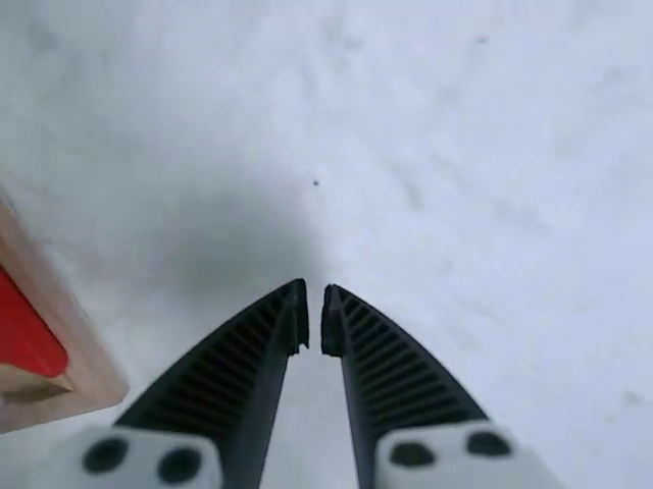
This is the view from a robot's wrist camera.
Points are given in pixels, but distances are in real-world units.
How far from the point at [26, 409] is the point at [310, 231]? 11.9 centimeters
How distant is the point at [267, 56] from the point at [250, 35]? 0.6 centimeters
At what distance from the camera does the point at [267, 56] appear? 11.0 centimeters
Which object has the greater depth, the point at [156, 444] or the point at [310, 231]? the point at [310, 231]
